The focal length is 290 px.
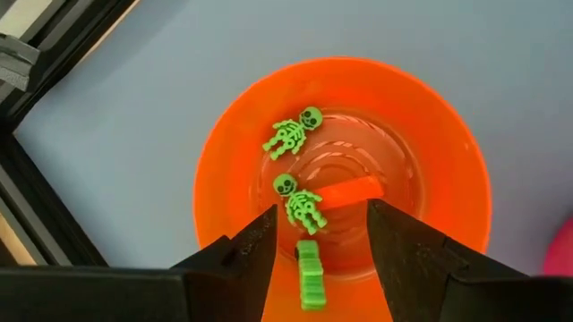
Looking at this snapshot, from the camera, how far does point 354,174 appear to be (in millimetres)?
154

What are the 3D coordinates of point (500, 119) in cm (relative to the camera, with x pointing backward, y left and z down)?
(-14.4, -10.6, -2.2)

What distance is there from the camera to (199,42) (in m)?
0.169

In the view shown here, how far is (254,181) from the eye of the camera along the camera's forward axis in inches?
6.09

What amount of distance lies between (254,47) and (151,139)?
3.27 inches

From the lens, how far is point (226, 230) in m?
0.137

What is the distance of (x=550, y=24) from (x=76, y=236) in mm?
284

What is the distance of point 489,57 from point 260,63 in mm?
119

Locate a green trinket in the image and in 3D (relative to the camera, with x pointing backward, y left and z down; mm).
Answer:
(310, 274), at (-134, -10, 51)

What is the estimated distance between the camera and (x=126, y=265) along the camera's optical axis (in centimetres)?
18.0

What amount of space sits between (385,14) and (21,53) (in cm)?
20.1

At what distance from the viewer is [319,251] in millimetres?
153

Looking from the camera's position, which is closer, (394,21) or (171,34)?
(394,21)

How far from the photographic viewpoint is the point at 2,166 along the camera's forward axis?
0.174m

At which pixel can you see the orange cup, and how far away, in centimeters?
[345, 165], 15.5 centimeters

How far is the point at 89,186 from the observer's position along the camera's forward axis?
18.4cm

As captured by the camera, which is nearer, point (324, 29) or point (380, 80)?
point (380, 80)

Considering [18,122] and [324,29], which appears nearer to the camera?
[324,29]

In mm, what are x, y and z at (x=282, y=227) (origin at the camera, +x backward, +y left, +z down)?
(-154, 3, 34)
